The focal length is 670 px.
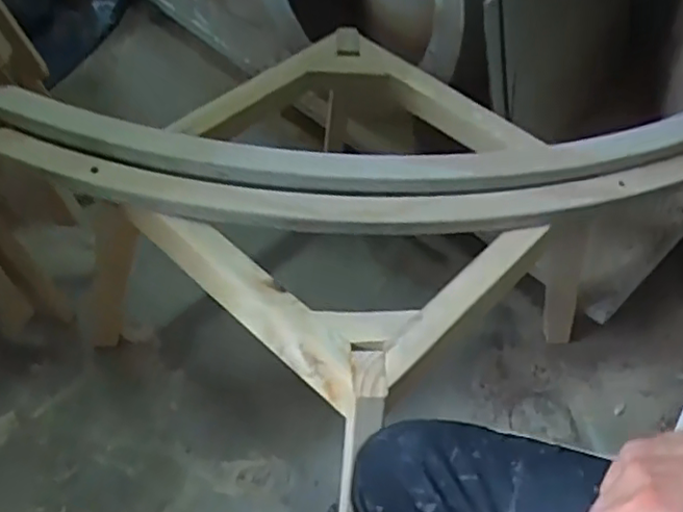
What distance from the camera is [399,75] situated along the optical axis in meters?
0.919

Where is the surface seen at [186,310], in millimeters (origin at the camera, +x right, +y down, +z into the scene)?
(-235, 83, 1016)

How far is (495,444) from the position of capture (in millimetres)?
529

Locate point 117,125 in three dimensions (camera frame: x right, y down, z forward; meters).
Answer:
(-0.251, -0.146, 0.749)

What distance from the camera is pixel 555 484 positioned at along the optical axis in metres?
0.486

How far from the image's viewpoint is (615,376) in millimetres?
1142

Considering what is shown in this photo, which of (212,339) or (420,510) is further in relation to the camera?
(212,339)

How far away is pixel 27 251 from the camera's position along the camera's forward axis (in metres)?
1.007

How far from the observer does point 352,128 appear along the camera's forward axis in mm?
1224

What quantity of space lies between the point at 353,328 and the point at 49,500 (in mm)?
541

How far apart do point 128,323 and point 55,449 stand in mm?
213

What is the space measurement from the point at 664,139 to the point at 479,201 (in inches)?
11.69

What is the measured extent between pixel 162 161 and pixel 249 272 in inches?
6.33

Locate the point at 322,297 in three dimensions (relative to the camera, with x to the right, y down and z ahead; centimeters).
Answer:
(-3.4, 7.3, 118.5)

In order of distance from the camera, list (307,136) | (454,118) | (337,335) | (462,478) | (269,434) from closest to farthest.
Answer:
(462,478), (337,335), (454,118), (269,434), (307,136)

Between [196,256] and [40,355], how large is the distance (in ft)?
1.593

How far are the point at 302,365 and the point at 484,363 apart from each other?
0.587 meters

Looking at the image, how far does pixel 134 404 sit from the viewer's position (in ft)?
3.373

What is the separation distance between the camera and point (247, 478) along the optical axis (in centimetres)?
94.5

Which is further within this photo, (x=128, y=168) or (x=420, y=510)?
(x=128, y=168)

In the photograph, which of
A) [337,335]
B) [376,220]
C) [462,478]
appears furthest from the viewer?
[376,220]

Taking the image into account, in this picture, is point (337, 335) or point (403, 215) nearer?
point (337, 335)

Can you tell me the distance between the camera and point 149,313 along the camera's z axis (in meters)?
1.039
